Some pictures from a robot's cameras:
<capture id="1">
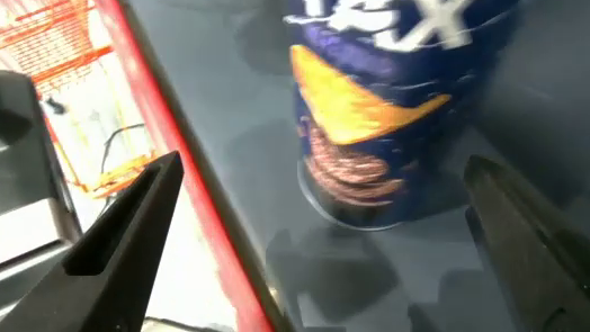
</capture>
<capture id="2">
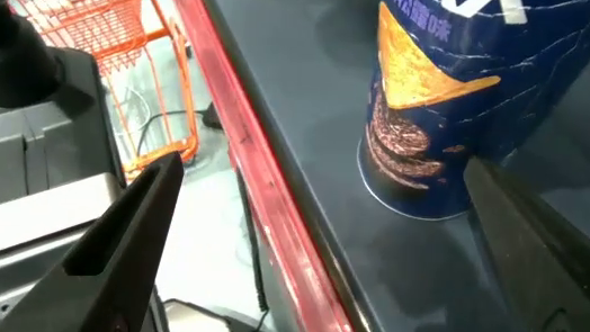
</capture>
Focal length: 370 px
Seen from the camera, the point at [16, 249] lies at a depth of 34 centimetres.
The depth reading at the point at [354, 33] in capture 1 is 9 centimetres.
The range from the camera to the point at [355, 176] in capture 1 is 13 centimetres.
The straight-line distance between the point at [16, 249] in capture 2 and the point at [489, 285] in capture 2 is 38 centimetres.
